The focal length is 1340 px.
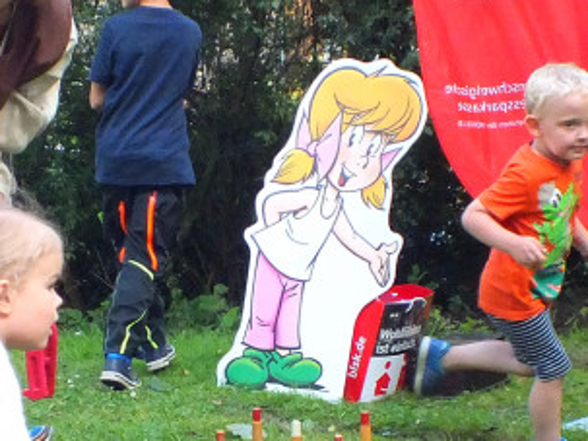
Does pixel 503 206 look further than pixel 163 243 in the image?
No

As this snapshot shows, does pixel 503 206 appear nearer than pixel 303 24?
Yes

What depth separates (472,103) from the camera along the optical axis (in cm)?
680

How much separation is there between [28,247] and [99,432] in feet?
11.3

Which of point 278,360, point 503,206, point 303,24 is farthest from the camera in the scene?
point 303,24

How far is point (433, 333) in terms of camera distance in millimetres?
8812

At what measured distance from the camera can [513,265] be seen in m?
5.37

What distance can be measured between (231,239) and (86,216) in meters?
1.09

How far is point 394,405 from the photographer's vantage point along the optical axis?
6.56 metres

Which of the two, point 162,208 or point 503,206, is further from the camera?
point 162,208

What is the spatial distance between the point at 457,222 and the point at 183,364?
3.03m

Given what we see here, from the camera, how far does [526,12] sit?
21.8ft

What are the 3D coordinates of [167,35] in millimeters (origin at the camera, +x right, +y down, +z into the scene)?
(-677, -982, 7198)

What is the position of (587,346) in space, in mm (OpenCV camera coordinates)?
(1757, 765, 8202)

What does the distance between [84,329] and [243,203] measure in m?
1.54

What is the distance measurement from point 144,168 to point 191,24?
84cm

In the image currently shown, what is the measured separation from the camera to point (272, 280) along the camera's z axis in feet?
23.4

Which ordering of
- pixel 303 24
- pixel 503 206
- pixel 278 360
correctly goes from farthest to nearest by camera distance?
pixel 303 24
pixel 278 360
pixel 503 206

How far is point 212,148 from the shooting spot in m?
9.66

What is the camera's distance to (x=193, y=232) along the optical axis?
9.98m

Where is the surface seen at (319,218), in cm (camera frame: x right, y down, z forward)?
(13, -1, 715)

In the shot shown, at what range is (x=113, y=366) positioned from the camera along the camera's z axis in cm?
688

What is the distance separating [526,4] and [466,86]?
479mm
